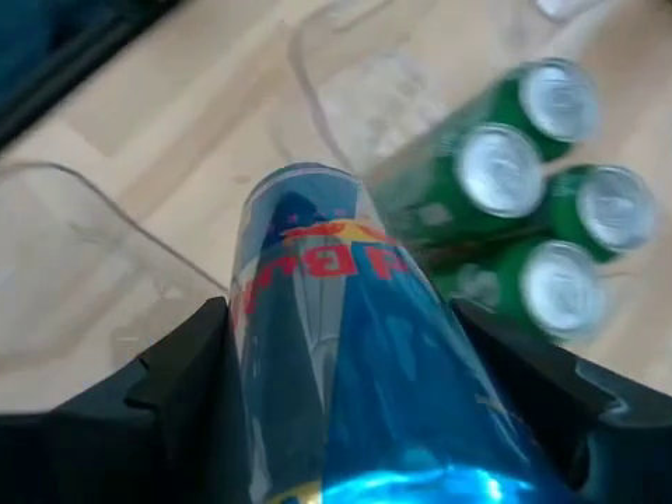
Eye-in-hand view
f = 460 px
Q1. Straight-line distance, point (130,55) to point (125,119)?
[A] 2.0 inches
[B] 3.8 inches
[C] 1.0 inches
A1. [A] 2.0 inches

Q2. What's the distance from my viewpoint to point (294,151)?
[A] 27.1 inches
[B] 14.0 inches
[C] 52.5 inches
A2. [B] 14.0 inches

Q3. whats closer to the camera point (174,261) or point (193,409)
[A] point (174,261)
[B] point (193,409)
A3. [B] point (193,409)

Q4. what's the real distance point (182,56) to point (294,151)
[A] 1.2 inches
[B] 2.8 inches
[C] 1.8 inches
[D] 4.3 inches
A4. [D] 4.3 inches

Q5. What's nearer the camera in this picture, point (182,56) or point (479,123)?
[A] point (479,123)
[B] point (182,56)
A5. [A] point (479,123)

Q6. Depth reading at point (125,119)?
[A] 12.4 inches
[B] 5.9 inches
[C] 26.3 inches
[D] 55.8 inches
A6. [A] 12.4 inches

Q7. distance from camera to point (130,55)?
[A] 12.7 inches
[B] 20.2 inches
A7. [A] 12.7 inches

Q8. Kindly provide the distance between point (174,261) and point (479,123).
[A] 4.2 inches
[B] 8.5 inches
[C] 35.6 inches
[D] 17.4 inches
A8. [B] 8.5 inches

